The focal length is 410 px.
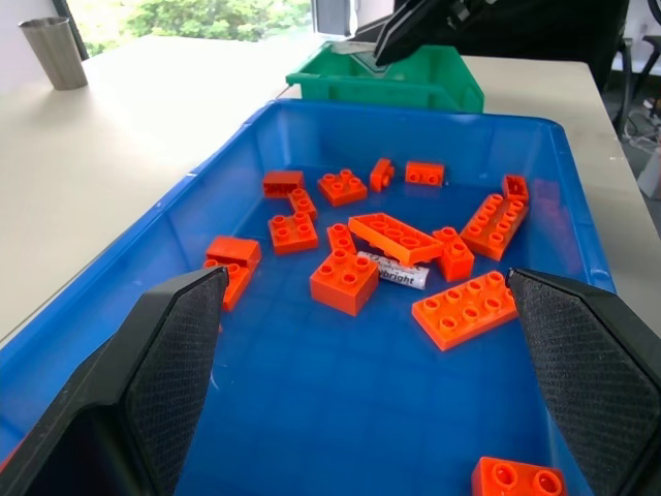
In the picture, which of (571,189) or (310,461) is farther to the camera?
(571,189)

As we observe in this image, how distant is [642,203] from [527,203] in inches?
4.25

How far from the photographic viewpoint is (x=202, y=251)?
0.260 m

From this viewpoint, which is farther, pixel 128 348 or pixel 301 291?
pixel 301 291

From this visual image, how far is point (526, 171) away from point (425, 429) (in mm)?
220

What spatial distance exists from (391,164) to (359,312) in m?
0.159

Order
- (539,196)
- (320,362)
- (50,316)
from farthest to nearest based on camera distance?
(539,196)
(320,362)
(50,316)

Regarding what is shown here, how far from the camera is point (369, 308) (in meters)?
0.239

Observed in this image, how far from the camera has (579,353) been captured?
0.074m

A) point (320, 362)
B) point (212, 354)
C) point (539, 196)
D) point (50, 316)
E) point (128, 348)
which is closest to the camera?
point (128, 348)

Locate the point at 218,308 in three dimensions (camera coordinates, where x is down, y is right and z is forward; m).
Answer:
(0.013, -0.026, 0.097)

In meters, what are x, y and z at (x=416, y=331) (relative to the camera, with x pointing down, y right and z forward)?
(0.043, 0.049, 0.225)

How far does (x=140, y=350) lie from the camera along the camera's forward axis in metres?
0.062

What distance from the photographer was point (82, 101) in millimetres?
568

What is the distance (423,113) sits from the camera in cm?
31.6

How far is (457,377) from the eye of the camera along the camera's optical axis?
203 mm

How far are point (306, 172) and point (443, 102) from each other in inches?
5.03

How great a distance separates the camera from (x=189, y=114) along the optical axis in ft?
1.679

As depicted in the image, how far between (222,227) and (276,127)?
0.115m

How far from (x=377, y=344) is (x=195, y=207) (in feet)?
0.447

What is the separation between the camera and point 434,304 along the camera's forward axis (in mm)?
226

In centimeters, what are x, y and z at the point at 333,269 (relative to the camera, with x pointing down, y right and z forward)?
(1.0, 0.3, 23.9)
